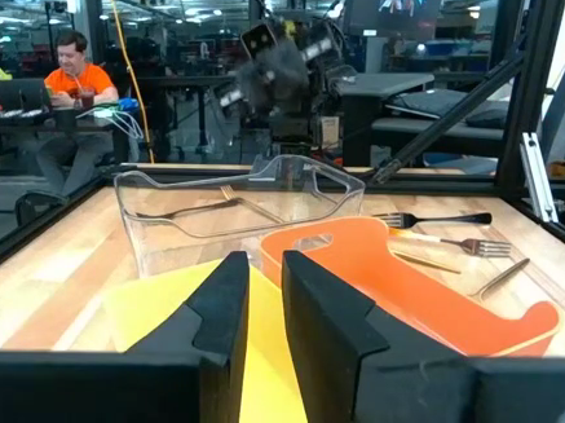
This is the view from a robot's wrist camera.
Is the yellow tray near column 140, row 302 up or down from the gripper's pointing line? down
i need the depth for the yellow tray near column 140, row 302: 356 mm
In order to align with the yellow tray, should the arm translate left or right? left
